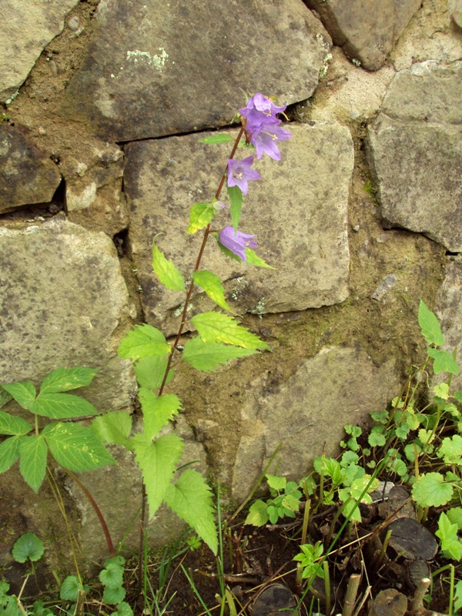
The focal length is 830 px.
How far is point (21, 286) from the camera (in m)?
1.080
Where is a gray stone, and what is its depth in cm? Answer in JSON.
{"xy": [267, 212], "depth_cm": 120.5}
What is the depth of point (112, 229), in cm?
113.3
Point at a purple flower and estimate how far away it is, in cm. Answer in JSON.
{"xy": [269, 141], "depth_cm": 97.9}
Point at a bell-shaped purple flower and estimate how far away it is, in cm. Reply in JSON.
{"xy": [242, 173], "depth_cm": 98.0}
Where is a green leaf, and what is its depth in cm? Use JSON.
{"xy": [194, 505], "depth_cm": 110.8}
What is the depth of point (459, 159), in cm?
132.3
